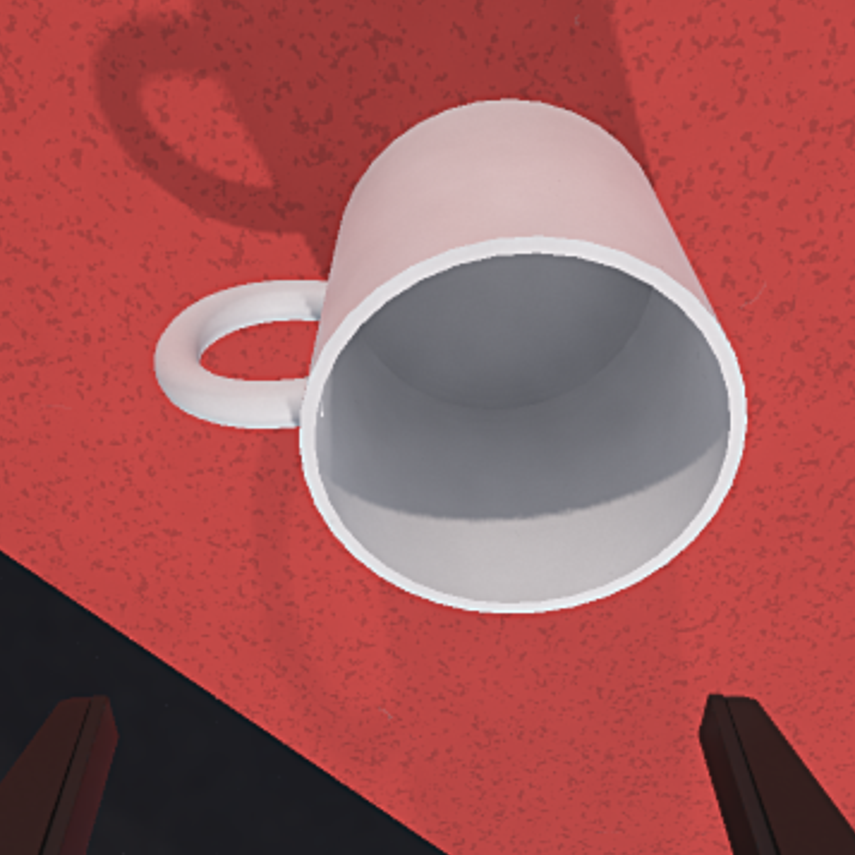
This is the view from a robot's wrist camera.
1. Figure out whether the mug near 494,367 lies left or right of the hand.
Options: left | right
right
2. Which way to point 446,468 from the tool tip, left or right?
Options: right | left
right
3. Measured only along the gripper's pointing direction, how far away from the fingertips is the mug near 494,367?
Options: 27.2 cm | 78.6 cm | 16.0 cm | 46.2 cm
16.0 cm
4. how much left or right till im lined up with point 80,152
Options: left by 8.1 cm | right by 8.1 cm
left by 8.1 cm
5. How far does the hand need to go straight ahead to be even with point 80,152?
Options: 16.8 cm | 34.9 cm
16.8 cm
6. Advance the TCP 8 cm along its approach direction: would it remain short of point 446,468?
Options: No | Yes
Yes
